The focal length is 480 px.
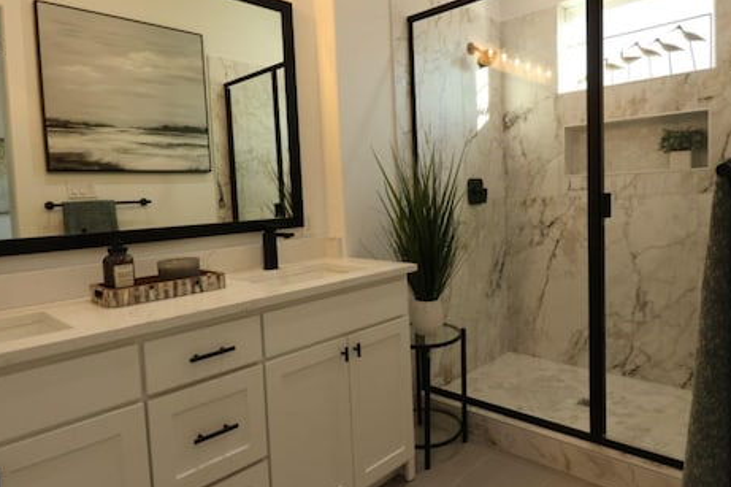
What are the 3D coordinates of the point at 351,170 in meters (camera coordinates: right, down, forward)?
(-0.06, -0.34, 2.25)

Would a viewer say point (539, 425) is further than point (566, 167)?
No

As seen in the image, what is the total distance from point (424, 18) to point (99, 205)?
175 cm

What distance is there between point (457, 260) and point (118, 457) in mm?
1924

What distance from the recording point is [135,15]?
1736 millimetres

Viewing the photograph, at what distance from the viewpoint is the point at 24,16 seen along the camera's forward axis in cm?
153

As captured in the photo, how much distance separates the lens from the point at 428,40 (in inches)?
99.9

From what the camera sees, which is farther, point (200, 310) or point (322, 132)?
point (322, 132)

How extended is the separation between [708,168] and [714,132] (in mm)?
189

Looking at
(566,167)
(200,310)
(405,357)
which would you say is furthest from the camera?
(566,167)

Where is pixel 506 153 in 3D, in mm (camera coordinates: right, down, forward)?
(926, -591, 3032)

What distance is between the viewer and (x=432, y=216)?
2172 millimetres

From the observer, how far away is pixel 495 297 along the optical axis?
3.05 meters

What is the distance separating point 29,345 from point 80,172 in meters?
0.72

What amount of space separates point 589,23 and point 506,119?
46.1 inches

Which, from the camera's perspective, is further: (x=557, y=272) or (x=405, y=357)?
(x=557, y=272)

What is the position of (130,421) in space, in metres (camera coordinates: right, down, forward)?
(-0.57, 0.44, 1.28)

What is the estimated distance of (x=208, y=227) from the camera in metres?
1.93

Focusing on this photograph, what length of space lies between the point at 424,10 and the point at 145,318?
208 centimetres

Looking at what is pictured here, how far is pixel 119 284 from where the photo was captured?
155 centimetres

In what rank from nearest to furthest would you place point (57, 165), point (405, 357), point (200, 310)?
1. point (200, 310)
2. point (57, 165)
3. point (405, 357)

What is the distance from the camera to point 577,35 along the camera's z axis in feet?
8.63

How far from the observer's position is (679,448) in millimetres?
1861
